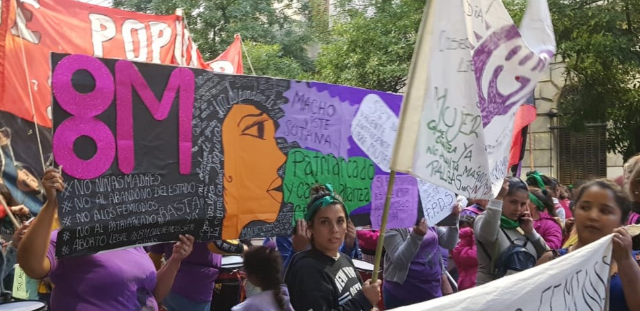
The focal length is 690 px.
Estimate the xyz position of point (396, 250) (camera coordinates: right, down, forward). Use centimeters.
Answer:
(54, 67, 484)

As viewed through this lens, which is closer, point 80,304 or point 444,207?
point 80,304

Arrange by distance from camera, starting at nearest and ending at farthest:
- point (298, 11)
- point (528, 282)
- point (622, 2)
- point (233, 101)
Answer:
point (528, 282) < point (233, 101) < point (622, 2) < point (298, 11)

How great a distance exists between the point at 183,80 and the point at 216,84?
228 mm

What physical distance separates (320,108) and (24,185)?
313 cm

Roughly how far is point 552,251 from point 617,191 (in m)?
0.46

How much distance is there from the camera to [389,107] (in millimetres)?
4733

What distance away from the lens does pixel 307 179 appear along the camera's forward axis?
4.06 meters

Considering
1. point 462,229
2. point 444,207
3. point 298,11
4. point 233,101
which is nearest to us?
point 233,101

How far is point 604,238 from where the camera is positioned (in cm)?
316

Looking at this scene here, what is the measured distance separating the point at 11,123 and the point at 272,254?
3873mm

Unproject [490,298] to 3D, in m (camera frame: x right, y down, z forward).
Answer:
(0.68, 0.57, 2.76)

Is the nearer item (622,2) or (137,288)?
(137,288)

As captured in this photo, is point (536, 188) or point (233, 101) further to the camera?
point (536, 188)

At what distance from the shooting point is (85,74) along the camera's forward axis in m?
3.02

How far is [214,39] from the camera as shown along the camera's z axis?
20903 mm

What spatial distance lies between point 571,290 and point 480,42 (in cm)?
131

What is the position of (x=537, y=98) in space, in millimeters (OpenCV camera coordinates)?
(5775, -1508, 18334)

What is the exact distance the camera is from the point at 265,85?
3.86 meters

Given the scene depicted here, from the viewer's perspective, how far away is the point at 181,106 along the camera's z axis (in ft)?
11.2

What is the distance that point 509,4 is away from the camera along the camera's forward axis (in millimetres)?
12995

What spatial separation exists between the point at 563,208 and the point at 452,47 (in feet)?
17.5

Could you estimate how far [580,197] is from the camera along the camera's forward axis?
10.8ft
